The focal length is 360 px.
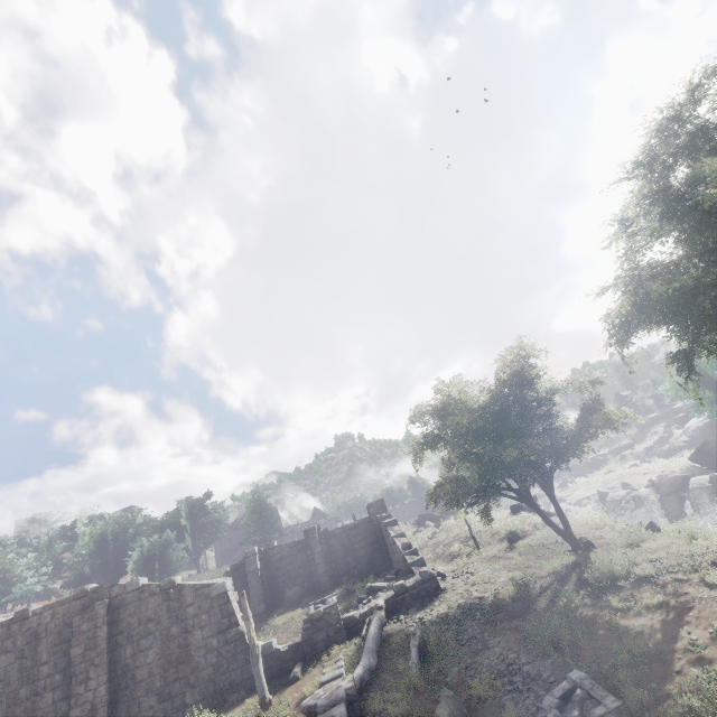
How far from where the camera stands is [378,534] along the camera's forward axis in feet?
84.1

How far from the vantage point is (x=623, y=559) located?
41.0 ft

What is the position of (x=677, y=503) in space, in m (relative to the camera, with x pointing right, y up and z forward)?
(34.98, -15.92, 39.34)

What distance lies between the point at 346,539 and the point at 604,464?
243ft

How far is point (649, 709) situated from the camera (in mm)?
6953

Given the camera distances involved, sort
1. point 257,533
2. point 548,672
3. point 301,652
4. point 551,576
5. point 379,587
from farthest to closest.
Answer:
point 257,533 > point 379,587 > point 301,652 > point 551,576 > point 548,672

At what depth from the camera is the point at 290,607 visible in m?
22.0

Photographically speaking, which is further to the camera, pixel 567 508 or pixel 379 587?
pixel 567 508

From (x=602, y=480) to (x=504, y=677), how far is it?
62.7 metres

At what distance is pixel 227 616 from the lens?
1568 cm

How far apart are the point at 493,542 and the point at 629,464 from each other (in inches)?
2309

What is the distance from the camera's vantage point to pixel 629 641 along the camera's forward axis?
29.3 feet

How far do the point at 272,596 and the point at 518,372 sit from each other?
70.7 feet

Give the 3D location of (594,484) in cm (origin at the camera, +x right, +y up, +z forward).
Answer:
(3889, -2079, 5912)

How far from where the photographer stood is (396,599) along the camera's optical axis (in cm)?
1619

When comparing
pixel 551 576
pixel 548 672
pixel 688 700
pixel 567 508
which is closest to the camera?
pixel 688 700

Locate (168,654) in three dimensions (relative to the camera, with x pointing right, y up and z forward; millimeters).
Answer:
(-7916, -12353, 14945)

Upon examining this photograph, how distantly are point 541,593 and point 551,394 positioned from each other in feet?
26.9

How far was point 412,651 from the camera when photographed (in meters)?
12.1

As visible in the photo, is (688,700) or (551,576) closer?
(688,700)

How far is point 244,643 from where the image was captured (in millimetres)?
15242

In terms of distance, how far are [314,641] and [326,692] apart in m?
4.84

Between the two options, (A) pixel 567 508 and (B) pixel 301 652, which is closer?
(B) pixel 301 652
